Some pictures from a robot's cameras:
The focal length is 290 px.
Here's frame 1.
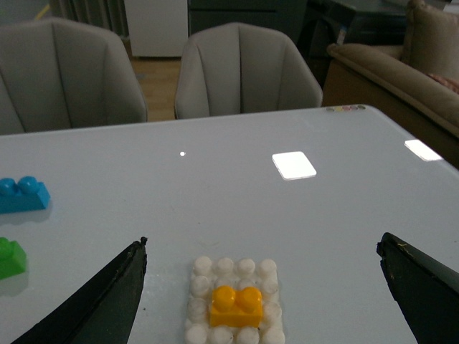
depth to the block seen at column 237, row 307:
347mm
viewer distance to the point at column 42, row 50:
784mm
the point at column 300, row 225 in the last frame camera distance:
520mm
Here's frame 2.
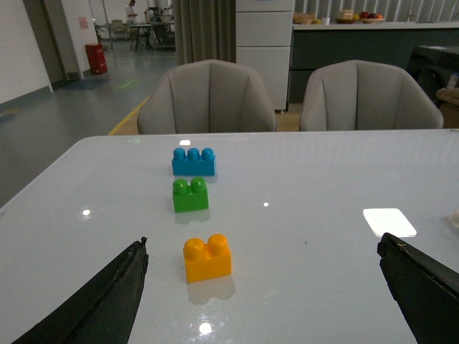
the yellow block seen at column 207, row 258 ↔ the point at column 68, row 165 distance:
533mm
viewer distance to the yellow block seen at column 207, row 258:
382mm
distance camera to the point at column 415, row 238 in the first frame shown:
513mm
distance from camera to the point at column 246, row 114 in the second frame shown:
1002mm
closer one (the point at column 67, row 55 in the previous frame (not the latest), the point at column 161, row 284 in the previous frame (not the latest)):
the point at column 161, row 284 in the previous frame (not the latest)
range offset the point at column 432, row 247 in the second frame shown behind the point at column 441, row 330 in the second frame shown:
369mm
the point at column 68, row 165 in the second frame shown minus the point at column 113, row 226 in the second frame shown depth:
218mm
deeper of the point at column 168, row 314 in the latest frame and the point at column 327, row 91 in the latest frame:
the point at column 327, row 91 in the latest frame
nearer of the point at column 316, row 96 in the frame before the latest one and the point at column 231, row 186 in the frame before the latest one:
the point at column 231, row 186 in the frame before the latest one
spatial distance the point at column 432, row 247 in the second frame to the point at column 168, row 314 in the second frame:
408mm
